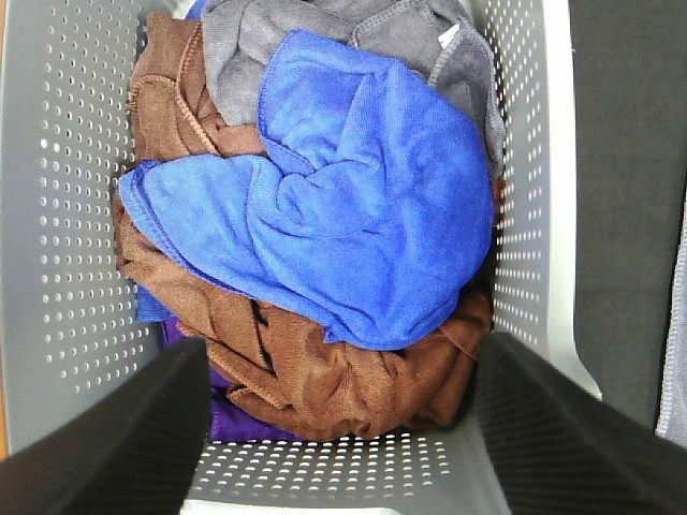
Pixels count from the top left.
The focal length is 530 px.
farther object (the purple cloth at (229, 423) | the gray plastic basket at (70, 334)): the purple cloth
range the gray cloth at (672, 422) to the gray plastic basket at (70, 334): 393 mm
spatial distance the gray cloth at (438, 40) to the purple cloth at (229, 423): 283 mm
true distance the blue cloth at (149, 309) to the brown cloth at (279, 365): 101 mm
